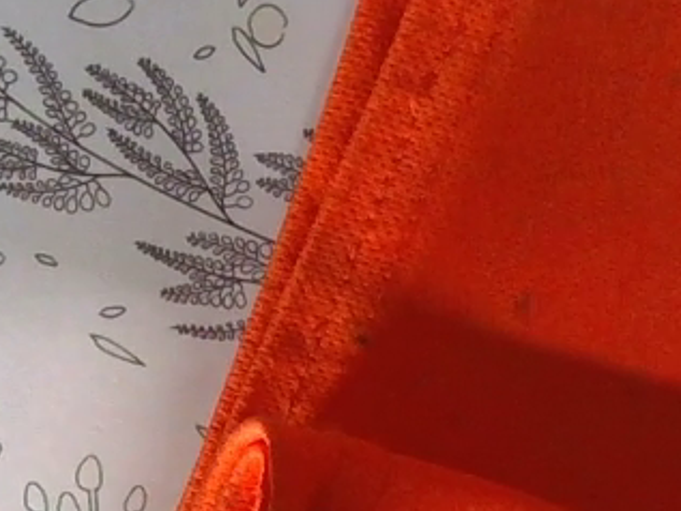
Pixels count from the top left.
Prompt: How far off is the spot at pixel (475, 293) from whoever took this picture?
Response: 133 millimeters.

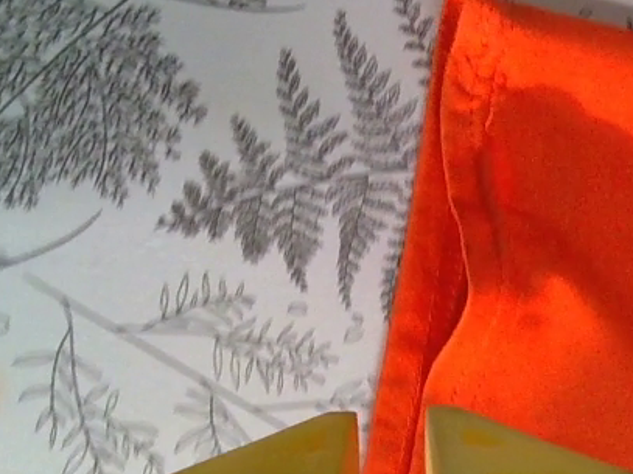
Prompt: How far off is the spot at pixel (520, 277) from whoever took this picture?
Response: 153 millimeters.

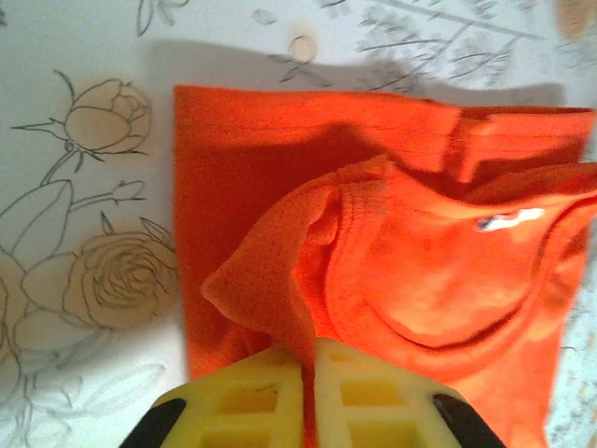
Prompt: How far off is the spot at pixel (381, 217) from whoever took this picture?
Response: 116 millimeters.

